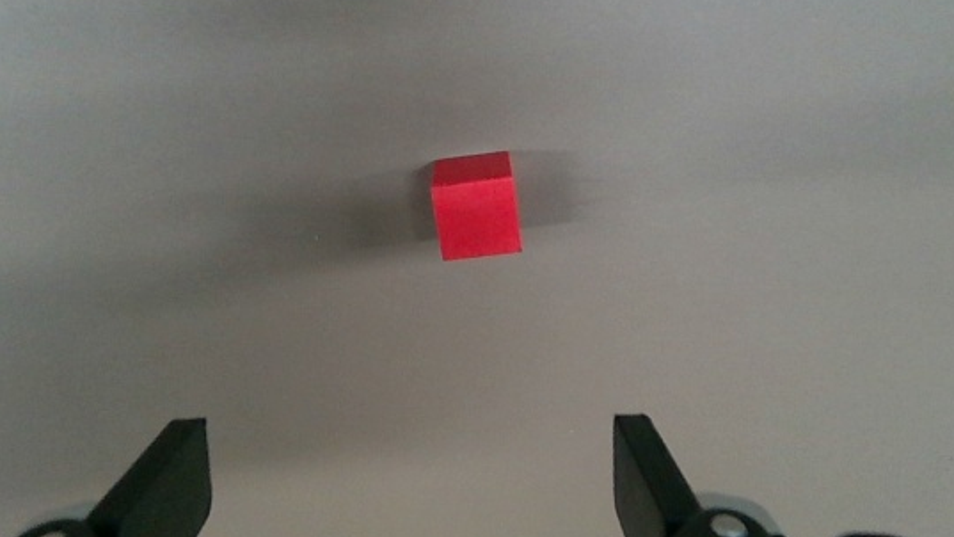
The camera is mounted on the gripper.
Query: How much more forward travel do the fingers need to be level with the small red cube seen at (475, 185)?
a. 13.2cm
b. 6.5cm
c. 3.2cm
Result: a. 13.2cm
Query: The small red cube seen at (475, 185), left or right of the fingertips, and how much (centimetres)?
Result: Right: 2.0cm
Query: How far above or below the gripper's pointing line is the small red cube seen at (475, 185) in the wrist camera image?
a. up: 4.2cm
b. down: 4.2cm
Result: a. up: 4.2cm
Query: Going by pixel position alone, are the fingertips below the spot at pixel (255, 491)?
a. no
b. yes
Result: a. no
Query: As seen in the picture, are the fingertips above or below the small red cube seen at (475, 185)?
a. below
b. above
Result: a. below
